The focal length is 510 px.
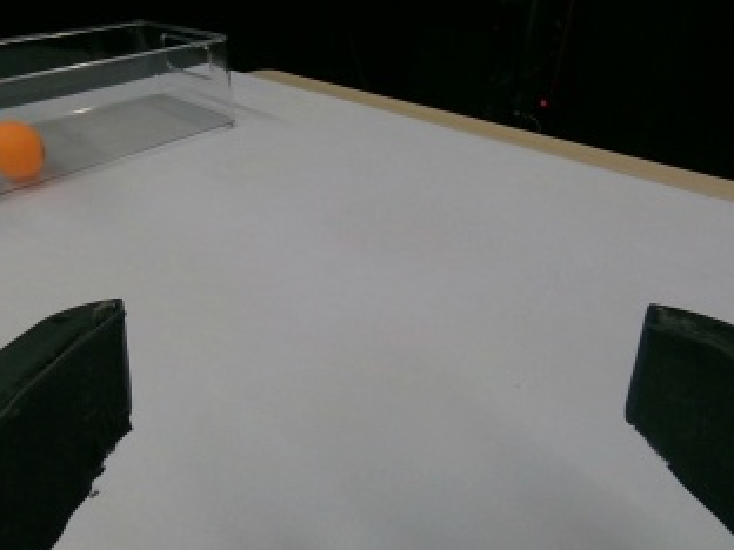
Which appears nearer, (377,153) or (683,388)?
(683,388)

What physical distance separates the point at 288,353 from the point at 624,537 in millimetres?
139

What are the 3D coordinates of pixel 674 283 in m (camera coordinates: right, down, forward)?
(0.157, 0.004, 0.274)

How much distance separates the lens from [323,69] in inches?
51.98

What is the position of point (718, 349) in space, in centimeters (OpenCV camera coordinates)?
(5.1, 1.1, 7.8)

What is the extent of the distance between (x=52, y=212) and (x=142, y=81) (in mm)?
126

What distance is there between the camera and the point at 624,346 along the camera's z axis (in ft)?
0.766

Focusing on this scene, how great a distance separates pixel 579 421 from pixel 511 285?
0.290 ft

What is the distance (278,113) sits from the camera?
51.1 centimetres

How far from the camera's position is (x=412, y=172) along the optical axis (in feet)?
1.280

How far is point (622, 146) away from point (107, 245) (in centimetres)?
136.3

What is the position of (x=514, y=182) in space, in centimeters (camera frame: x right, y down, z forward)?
(10.5, -6.7, 37.7)

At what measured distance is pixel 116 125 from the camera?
1.275 feet

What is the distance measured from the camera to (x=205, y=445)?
0.185m

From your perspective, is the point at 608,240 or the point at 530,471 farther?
the point at 608,240

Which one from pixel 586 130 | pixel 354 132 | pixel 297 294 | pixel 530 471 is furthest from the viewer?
pixel 586 130

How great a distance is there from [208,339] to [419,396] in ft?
0.327

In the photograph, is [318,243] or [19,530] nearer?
[19,530]

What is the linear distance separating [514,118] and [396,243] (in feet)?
5.086

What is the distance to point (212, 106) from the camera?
0.452 m

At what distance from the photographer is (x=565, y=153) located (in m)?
0.448

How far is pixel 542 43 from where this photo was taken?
5.198 feet

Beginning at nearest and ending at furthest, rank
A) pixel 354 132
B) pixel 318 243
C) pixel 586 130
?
pixel 318 243 < pixel 354 132 < pixel 586 130
